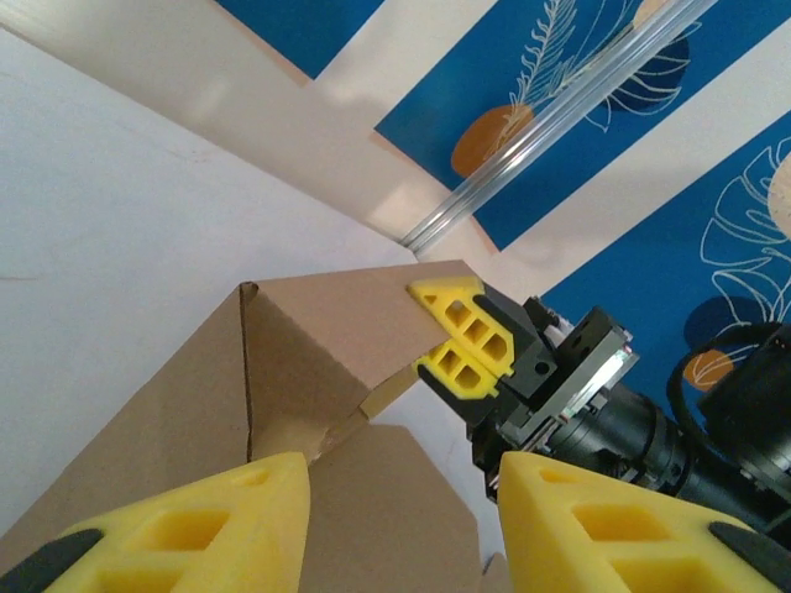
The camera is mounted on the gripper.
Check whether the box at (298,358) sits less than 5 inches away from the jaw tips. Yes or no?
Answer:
yes
